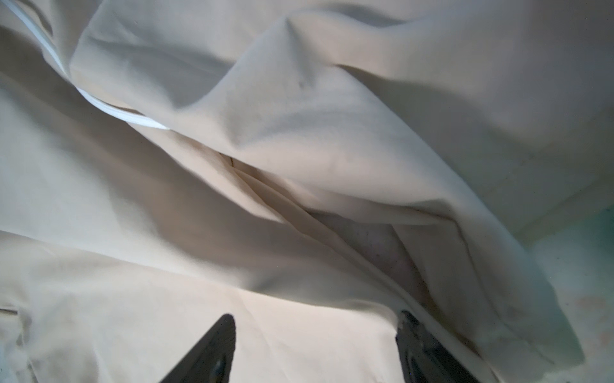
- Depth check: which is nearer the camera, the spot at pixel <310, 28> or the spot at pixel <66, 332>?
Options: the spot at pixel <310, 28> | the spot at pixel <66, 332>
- the spot at pixel <310, 28>
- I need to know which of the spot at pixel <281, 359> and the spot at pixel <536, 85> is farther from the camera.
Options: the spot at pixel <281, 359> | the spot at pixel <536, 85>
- the spot at pixel <281, 359>
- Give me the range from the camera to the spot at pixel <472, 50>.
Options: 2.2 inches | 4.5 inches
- 4.5 inches
